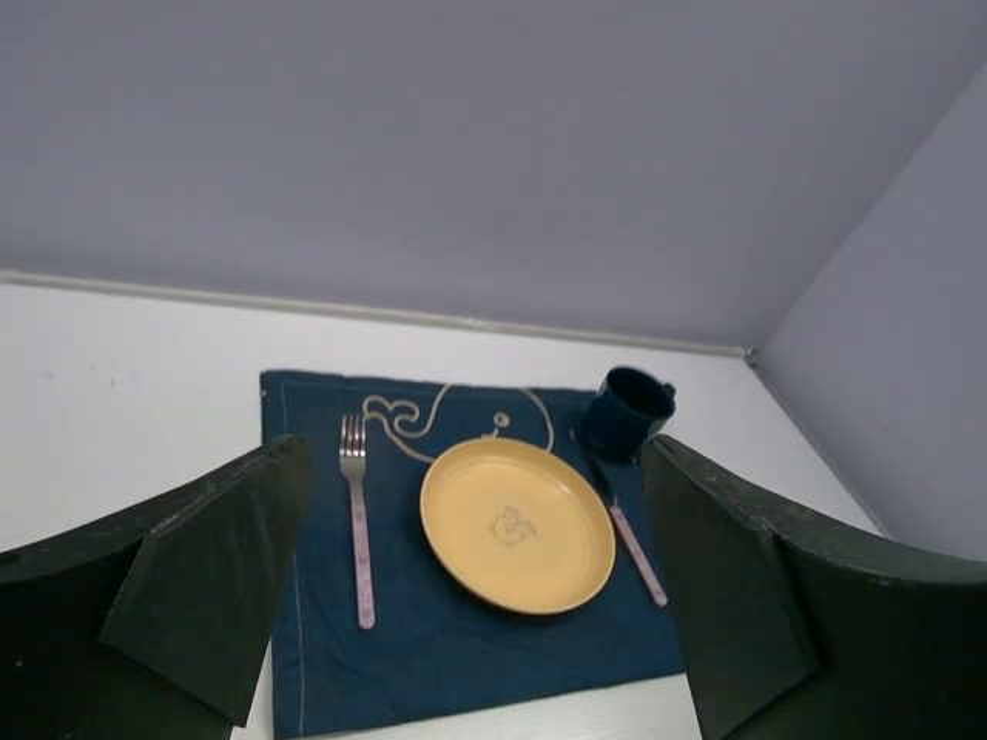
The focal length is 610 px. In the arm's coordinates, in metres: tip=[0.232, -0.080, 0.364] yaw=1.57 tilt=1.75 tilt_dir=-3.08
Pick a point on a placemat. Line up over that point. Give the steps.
Placemat: pixel (443, 654)
Going straight down, the gripper lands: below the image
Offset right in the image: about 0.080 m
Offset up in the image: about 0.120 m
Image right, in the arm's axes = (cos(yaw), sin(yaw)) = (cos(1.57), sin(1.57)) = (0.001, 1.000)
Image up, in the arm's axes = (-sin(yaw), cos(yaw)) = (-1.000, 0.001)
Move = offset right * image right + offset up * image up = 0.080 * (0.001, 1.000) + 0.120 * (-1.000, 0.001) = (-0.120, 0.080) m
Goal = tip + move = (0.232, -0.080) + (-0.120, 0.080) = (0.112, 0.000) m
Length of the move = sqrt((-0.120)^2 + 0.080^2) = 0.144 m
Already lined up (within 0.02 m)? 0.144 >= 0.02, so no
